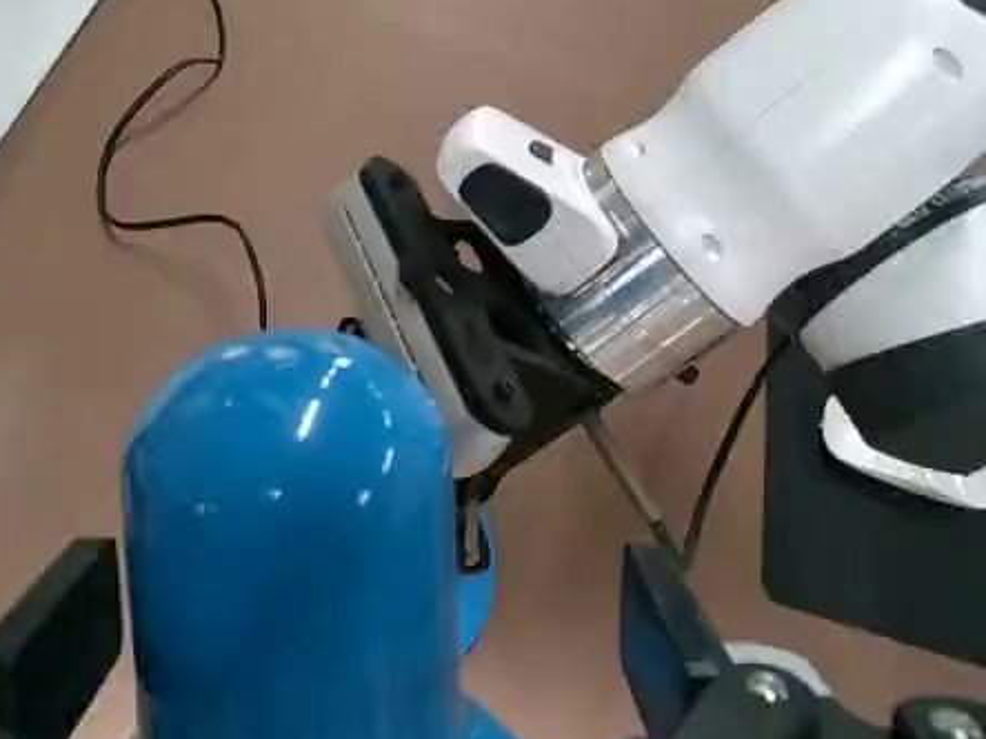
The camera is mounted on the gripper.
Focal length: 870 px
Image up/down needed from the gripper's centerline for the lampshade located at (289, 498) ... up
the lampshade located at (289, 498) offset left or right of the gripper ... left: 0.009m
